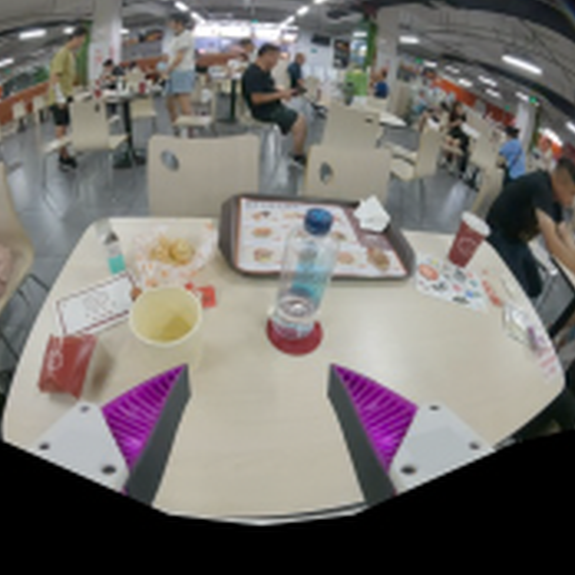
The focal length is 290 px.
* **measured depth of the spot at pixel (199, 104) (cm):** 285.6
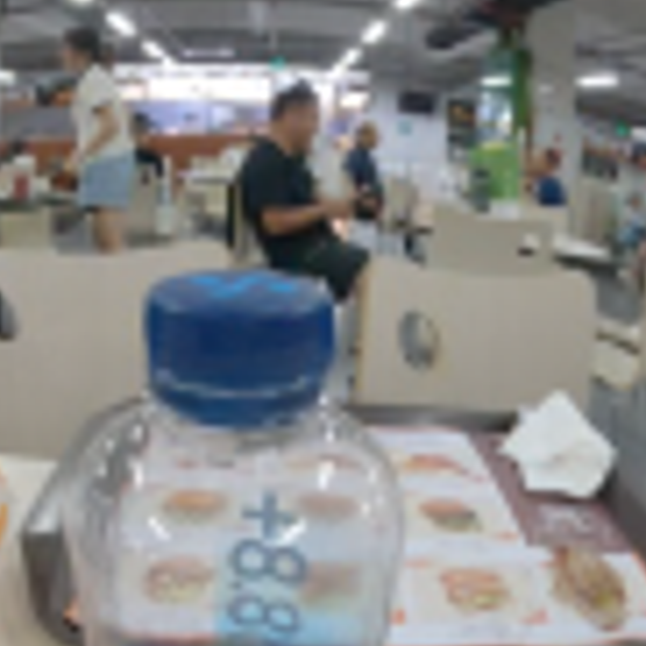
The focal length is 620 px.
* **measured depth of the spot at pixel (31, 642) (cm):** 25.4
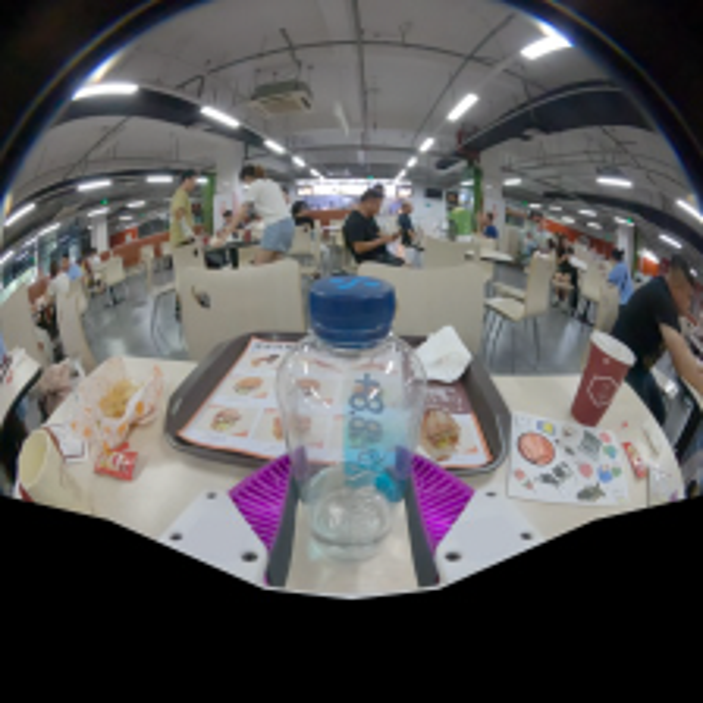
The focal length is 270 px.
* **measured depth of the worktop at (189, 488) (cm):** 21.7
